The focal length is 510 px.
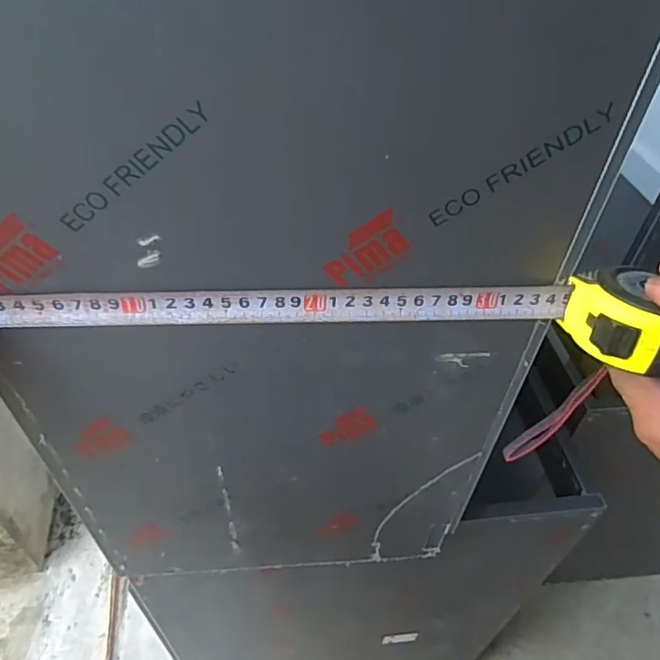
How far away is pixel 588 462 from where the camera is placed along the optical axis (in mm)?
649

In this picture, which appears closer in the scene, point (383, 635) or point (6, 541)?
point (383, 635)

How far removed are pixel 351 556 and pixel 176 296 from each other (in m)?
0.386

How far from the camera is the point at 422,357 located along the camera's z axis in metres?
0.330

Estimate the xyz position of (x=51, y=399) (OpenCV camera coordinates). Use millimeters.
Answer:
(-185, 46, 341)

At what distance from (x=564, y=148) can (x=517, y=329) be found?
0.122 metres

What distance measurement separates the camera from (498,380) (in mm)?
359

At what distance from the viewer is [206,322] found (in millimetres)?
291

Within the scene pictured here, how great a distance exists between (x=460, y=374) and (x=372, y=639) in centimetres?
79.3

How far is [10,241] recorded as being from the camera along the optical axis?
250mm

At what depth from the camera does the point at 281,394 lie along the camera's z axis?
1.138 feet

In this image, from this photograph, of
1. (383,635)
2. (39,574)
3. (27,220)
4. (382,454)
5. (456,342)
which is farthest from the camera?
(39,574)

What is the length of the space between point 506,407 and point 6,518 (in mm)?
1206

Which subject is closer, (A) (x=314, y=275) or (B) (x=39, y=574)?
(A) (x=314, y=275)

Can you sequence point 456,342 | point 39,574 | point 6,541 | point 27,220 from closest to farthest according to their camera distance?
point 27,220 → point 456,342 → point 6,541 → point 39,574

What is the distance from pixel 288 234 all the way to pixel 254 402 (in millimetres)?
132

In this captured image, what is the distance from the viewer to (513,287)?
0.981 feet

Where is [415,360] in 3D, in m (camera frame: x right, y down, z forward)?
(0.056, 0.020, 0.333)

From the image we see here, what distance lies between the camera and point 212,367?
0.326m

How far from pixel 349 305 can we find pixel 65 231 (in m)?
0.151

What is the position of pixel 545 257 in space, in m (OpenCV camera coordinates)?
(0.120, -0.041, 0.284)

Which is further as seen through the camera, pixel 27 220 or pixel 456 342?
pixel 456 342

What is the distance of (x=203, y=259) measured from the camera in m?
0.269
